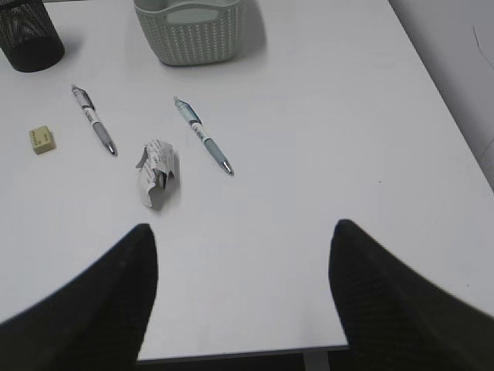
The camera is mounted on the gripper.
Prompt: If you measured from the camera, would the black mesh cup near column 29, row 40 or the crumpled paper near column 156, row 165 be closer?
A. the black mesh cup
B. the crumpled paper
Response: B

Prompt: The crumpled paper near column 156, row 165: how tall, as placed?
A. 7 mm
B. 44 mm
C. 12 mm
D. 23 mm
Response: B

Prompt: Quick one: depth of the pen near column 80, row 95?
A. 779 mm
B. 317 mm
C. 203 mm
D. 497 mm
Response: D

